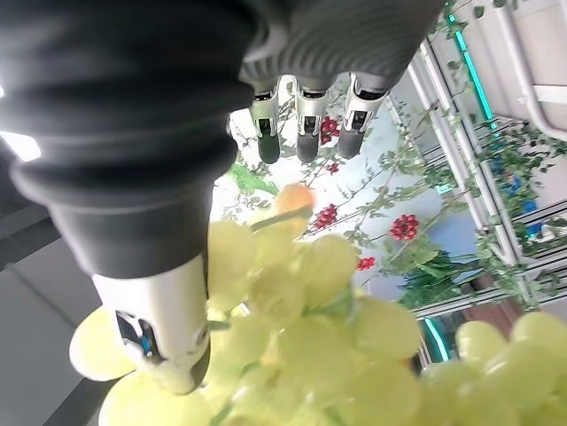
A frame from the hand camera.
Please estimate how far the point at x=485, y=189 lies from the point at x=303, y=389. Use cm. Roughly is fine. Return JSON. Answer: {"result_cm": 82}
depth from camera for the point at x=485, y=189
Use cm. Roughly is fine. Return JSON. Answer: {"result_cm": 70}
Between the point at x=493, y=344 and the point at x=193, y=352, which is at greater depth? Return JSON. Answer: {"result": "point at x=493, y=344"}
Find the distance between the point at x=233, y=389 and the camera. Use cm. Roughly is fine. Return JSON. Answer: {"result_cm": 10}
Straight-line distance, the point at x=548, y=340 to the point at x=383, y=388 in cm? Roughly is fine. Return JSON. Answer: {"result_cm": 6}
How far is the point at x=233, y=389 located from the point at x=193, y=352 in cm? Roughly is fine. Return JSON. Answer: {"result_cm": 3}
